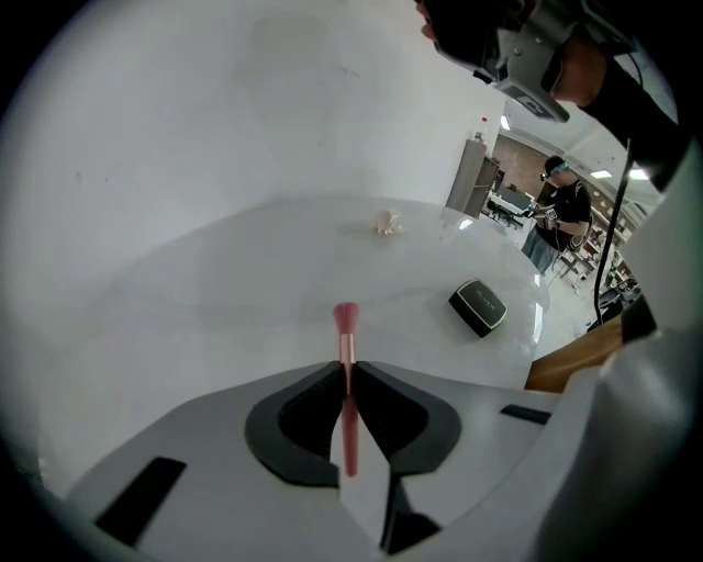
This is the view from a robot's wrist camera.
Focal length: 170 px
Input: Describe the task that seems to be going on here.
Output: A gripper seems to be picking up or placing a pink makeup brush at a white table.
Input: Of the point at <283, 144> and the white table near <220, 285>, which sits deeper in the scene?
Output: The point at <283, 144>.
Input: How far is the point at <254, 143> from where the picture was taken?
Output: Close to 254 millimeters.
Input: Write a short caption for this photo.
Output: A gripper holds a pink brush over a glossy white table while a person stands in the background.
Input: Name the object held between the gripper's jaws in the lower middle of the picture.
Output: A pink makeup brush
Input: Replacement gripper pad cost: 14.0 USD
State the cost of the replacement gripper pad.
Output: The replacement gripper pad costs 14.0 USD.
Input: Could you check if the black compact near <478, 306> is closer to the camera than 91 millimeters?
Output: no
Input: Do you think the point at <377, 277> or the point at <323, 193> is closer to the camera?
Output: The point at <377, 277> is closer to the camera.
